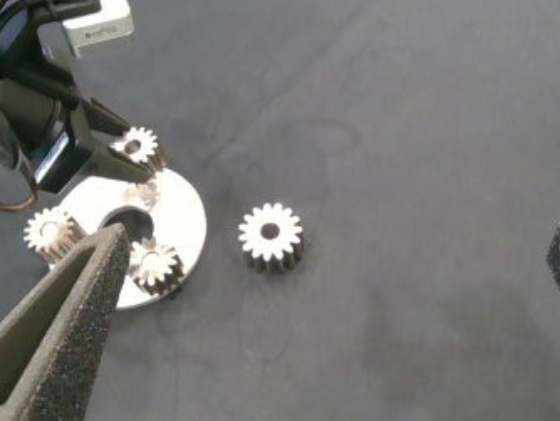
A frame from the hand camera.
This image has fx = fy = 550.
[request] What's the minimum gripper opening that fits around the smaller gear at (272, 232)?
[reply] The smaller gear at (272, 232): about 5.1 cm.
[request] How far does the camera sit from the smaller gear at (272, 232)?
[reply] I'd say 44.4 cm.
